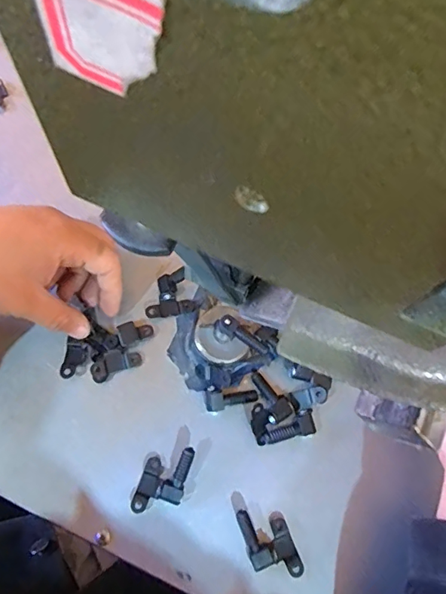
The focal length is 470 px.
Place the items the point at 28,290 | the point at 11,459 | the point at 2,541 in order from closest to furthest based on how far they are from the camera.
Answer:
the point at 28,290
the point at 11,459
the point at 2,541

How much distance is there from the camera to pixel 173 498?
302 mm

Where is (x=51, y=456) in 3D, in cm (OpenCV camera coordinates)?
(-11.5, 10.6, 31.6)

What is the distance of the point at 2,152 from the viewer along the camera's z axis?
0.384m

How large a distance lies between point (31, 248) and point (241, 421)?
6.88 inches

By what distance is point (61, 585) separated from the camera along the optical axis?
39.7 centimetres

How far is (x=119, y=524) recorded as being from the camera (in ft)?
0.996

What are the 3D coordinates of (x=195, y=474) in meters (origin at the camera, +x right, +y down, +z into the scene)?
(-0.018, 0.117, 0.312)

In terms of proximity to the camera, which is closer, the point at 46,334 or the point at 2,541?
the point at 46,334

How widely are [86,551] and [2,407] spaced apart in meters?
0.338

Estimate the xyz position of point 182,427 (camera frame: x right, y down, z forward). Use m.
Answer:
(-0.028, 0.089, 0.322)

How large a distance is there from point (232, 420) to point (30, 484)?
0.455 feet

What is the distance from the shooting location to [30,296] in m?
0.287

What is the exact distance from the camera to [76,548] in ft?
1.892

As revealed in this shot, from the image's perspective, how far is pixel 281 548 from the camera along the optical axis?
30.1cm

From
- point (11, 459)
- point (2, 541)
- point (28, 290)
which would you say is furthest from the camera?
point (2, 541)

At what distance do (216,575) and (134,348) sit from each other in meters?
0.154

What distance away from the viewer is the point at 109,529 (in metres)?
0.303

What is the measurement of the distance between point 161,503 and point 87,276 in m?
0.162

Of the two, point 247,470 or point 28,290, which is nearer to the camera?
point 28,290

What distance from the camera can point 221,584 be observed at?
29.5 cm

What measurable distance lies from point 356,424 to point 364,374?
0.195 meters

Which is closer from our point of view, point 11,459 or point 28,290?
point 28,290
